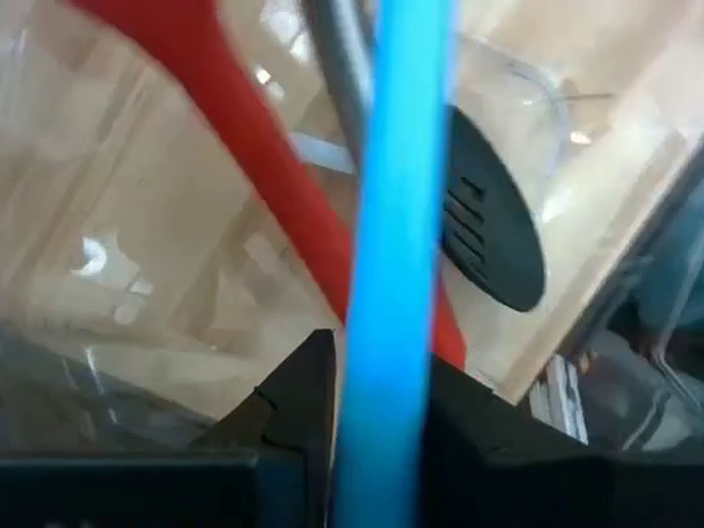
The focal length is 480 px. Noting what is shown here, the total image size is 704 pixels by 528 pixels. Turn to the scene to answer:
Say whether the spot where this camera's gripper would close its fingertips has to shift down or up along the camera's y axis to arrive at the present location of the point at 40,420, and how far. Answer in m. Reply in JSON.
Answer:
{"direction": "down", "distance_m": 0.038}

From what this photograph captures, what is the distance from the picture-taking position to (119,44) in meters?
0.151

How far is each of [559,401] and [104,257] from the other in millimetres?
234

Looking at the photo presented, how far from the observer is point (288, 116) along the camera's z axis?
17.7cm

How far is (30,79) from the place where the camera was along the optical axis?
14.3cm

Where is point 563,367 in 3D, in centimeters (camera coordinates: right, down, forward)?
(11.6, 5.7, 26.9)

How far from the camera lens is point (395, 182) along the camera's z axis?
0.079 metres

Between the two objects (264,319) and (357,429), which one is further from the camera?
(264,319)

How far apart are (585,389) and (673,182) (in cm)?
12.2

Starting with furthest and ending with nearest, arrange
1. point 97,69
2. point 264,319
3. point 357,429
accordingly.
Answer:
point 264,319 > point 97,69 > point 357,429

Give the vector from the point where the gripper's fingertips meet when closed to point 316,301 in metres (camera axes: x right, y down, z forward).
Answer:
(-0.018, -0.004, 0.094)

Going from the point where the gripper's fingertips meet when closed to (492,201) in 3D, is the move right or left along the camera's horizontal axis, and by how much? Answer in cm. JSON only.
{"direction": "right", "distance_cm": 5.3}

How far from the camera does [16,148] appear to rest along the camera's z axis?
147 mm

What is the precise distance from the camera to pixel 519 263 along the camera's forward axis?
0.200 meters

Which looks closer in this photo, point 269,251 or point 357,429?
point 357,429

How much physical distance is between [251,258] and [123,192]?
53 mm

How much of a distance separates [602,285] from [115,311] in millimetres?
242

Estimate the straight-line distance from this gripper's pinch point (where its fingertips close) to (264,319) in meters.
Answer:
0.096

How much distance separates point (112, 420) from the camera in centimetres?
18.0

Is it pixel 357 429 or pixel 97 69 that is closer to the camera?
pixel 357 429

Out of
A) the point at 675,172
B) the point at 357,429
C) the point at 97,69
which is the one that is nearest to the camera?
the point at 357,429

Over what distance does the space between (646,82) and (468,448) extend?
24.1 centimetres

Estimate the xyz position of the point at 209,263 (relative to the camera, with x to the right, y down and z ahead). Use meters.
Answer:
(-0.056, 0.000, 0.182)

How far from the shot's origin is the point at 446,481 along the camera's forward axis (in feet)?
0.231

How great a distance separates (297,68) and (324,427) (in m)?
0.142

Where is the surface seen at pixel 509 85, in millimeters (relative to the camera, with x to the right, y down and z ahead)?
(67, -76, 209)

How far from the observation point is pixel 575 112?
0.742ft
